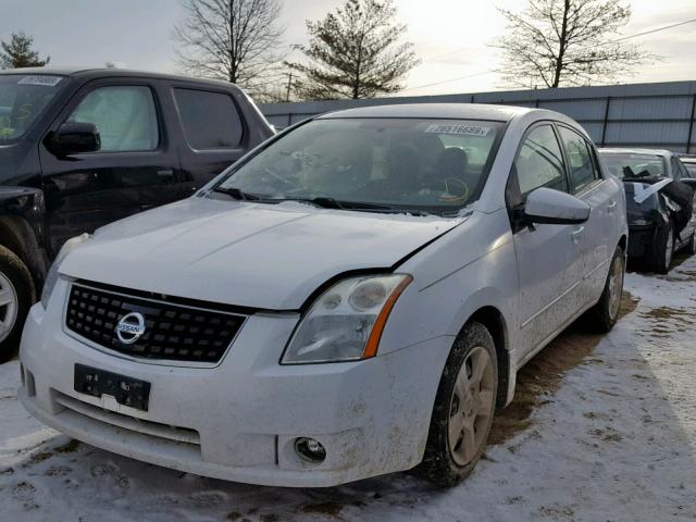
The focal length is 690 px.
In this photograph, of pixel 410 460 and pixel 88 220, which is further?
pixel 88 220

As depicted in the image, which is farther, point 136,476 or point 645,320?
point 645,320

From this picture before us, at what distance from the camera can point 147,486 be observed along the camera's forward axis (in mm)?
2670

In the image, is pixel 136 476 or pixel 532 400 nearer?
pixel 136 476

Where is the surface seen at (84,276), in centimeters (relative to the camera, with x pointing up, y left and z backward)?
(-6, 100, -261)

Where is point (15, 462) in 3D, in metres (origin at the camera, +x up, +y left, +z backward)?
(-0.82, 1.36, -2.82)

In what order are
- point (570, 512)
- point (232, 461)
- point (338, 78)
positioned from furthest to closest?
point (338, 78) → point (570, 512) → point (232, 461)

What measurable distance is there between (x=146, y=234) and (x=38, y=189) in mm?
1705

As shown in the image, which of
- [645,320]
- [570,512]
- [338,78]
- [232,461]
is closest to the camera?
[232,461]

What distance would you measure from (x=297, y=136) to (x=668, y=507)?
2.65m

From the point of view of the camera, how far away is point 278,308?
2.26 meters

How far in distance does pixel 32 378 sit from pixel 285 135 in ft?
6.79

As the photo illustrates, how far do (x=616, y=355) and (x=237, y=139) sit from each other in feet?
10.9

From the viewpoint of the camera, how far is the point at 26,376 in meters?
2.74

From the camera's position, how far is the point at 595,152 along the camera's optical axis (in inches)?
198

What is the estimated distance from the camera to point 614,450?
3.20 meters

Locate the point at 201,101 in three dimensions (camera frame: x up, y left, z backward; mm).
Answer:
(1260, 1157, -5465)

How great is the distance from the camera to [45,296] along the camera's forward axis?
2861 mm

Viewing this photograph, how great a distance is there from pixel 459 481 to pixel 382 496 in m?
0.33

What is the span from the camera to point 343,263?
242cm

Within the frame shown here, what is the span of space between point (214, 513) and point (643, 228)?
683cm

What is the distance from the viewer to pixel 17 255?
413cm

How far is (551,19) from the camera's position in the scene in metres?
31.9
